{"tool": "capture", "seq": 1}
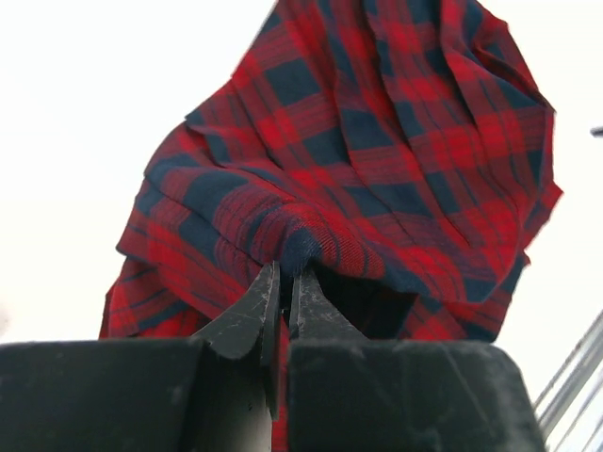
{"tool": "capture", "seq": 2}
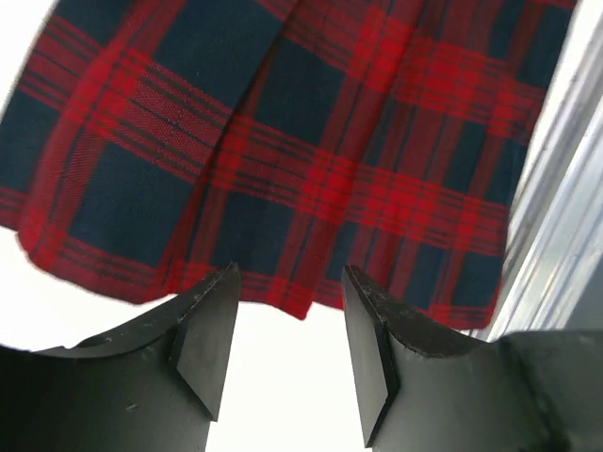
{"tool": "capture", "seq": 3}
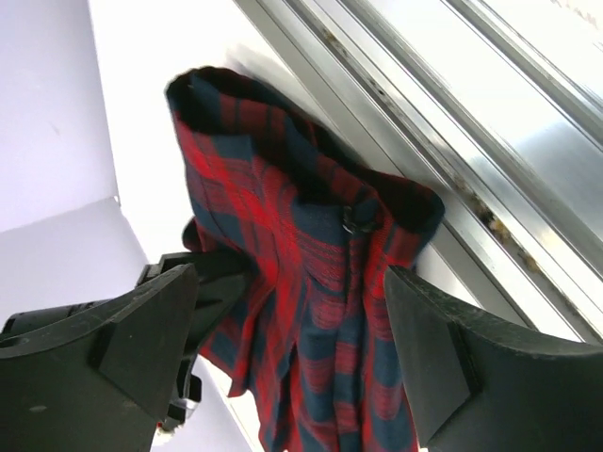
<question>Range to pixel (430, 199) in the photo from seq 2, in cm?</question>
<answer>25.9 centimeters</answer>
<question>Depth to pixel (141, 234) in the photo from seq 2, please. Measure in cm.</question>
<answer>21.4 centimeters</answer>
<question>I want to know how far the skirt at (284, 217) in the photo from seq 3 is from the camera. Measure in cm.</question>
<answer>18.8 centimeters</answer>
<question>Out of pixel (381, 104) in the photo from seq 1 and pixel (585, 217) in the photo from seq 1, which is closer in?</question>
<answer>pixel (381, 104) in the photo from seq 1</answer>
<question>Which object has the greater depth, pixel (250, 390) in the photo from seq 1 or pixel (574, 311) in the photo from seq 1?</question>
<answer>pixel (574, 311) in the photo from seq 1</answer>
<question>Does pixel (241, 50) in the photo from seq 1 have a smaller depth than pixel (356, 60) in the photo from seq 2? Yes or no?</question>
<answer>no</answer>
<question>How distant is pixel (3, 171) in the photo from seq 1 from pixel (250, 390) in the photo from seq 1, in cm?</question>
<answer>37.9 centimeters</answer>
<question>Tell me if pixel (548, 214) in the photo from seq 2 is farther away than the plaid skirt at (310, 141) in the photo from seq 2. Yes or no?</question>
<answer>yes</answer>
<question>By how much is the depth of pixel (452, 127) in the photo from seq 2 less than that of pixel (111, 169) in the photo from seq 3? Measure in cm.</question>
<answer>58.6 centimeters</answer>
